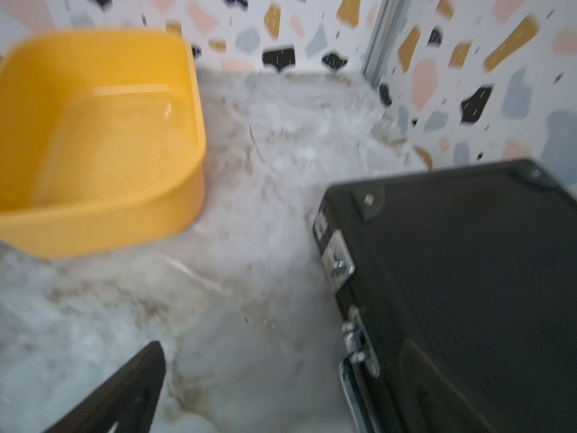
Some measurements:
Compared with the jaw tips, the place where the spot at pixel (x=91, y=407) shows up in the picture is lower.
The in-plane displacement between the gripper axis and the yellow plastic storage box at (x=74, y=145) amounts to 20.9 cm left and 3.8 cm up.
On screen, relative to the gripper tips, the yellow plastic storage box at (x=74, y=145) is higher.
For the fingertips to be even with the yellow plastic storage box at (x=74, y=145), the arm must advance 17.9 cm.
